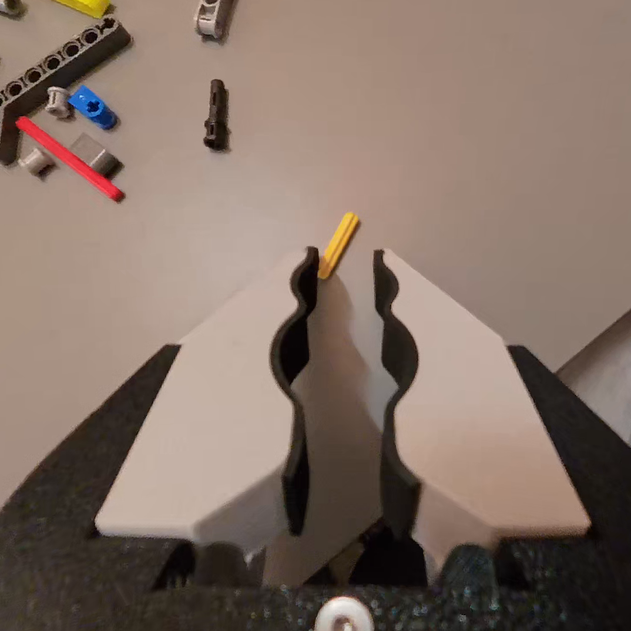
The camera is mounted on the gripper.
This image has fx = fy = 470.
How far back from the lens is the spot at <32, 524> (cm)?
7 cm
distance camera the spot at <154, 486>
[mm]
71 mm
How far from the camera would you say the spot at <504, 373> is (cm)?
9 cm
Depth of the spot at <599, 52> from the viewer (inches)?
6 in
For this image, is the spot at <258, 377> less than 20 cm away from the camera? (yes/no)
Yes
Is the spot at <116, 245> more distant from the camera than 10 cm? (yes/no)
Yes
